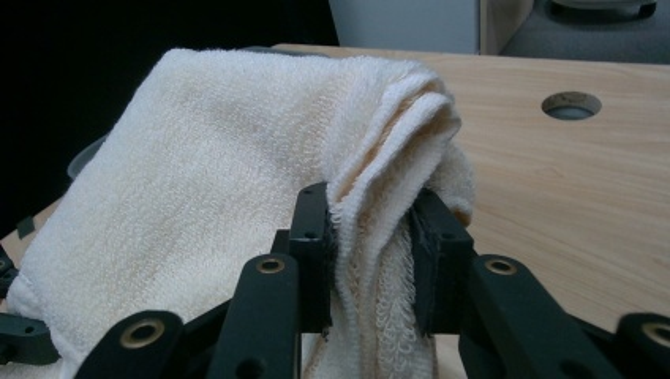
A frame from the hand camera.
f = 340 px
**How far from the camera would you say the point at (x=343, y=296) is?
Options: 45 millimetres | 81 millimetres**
81 millimetres

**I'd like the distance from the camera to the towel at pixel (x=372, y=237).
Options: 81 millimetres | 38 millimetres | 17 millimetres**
81 millimetres

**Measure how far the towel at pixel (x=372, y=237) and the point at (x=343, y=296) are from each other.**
15 millimetres

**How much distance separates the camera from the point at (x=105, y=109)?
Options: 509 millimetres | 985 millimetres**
985 millimetres

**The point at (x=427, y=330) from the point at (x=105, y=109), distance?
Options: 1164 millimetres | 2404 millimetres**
1164 millimetres

